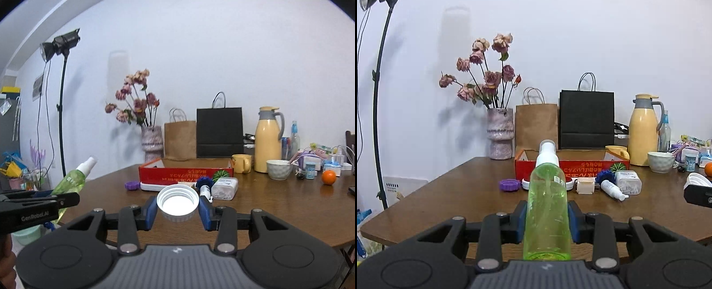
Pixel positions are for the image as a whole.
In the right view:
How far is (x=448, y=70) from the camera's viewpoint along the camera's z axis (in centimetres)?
101.5

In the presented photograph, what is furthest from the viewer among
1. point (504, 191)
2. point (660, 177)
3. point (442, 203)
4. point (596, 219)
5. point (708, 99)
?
point (708, 99)

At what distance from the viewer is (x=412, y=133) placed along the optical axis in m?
1.068

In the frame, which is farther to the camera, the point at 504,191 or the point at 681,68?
the point at 681,68

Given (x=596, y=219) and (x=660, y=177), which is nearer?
(x=596, y=219)

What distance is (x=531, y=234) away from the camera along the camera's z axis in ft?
0.400

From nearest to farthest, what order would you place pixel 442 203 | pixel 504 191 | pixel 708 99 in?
1. pixel 442 203
2. pixel 504 191
3. pixel 708 99

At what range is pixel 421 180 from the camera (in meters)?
1.090

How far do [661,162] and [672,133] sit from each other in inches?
19.45

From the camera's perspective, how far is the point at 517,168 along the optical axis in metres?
0.544

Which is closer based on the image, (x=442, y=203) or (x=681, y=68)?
(x=442, y=203)

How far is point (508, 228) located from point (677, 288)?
83 millimetres

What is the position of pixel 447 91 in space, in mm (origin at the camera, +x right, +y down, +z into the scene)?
(-488, -298, 1028)

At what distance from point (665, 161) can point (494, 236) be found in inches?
28.55

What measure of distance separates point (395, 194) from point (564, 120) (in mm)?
1203

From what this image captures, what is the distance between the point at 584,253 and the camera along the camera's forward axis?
239 mm

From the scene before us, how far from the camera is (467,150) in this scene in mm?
1055

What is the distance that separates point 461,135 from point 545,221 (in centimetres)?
101.1

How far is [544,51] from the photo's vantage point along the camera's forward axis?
97.1 centimetres

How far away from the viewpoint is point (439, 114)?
104.5 centimetres

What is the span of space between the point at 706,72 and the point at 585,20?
0.869 m

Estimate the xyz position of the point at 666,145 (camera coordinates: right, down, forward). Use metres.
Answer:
(0.701, -0.006, 0.907)

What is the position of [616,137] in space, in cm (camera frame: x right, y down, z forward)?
(38.1, -3.4, 88.5)
